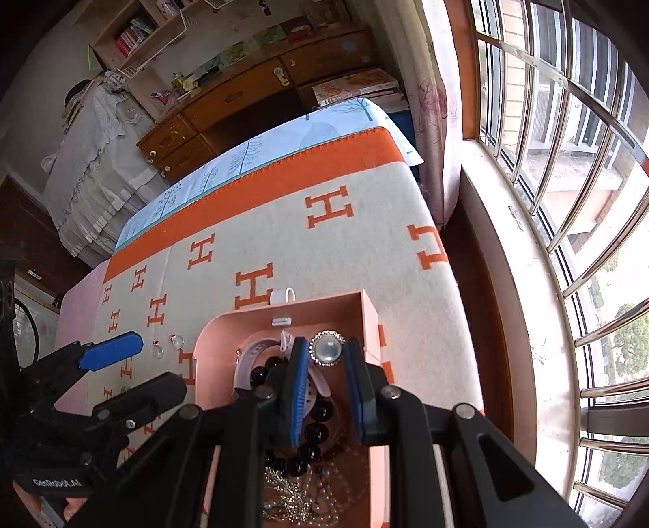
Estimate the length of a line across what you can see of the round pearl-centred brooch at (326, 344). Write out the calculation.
True size ≈ 2.1 cm
Opposite edges: (321, 365), (330, 330)
Size in pixels = sqrt((330 - 321)^2 + (365 - 330)^2) = 36 px
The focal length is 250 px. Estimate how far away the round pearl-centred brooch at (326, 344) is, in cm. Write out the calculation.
Distance from the camera = focal length * true size / size in pixels = 250 * 2.1 / 36 = 14.6 cm
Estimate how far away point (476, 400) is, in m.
0.130
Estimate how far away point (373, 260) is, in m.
0.201
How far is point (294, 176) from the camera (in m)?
0.287
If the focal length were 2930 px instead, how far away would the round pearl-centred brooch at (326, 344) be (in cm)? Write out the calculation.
Distance from the camera = focal length * true size / size in pixels = 2930 * 2.1 / 36 = 170.9 cm
